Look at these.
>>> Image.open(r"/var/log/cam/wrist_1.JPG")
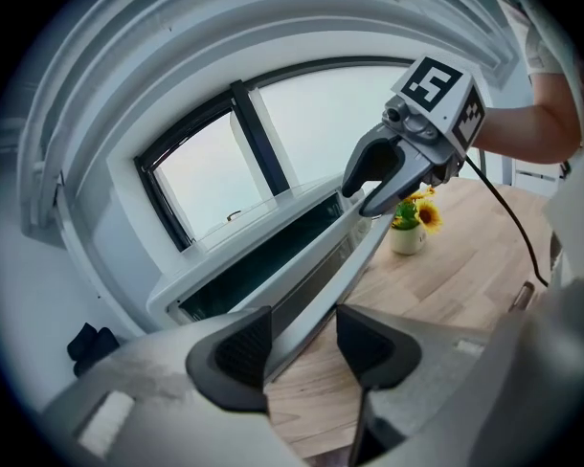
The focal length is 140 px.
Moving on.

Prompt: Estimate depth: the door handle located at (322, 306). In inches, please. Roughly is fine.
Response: 4 inches.

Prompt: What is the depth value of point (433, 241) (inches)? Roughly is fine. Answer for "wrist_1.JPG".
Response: 13 inches.

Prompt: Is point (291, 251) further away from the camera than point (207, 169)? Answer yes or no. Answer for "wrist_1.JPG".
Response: No.

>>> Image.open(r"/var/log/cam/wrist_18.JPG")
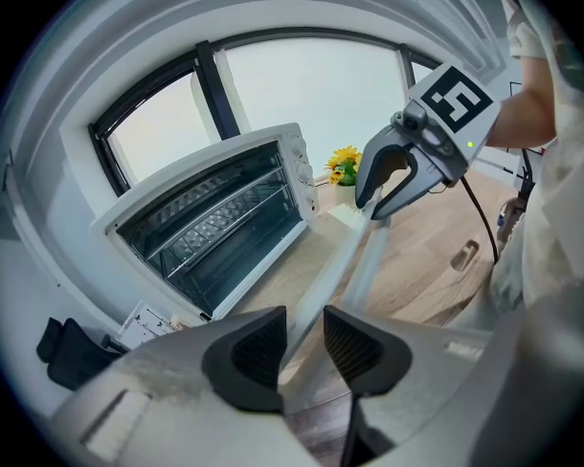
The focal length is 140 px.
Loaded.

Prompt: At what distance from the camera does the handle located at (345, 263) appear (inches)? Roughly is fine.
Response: 5 inches.

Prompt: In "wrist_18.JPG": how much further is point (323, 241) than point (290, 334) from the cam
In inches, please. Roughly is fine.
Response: 10 inches.

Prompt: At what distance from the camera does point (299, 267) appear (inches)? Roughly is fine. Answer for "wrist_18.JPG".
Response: 12 inches.

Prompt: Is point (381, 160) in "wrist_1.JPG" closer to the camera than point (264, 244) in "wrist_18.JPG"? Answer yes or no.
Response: Yes.

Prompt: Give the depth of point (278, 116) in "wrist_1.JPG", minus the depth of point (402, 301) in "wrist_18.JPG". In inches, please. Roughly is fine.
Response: 24 inches.

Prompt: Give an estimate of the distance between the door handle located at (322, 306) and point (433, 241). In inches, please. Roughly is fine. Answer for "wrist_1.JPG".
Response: 18 inches.

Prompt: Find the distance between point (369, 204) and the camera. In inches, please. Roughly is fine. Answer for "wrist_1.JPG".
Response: 6 inches.

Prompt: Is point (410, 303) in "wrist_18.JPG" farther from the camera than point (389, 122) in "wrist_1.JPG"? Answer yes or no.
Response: Yes.

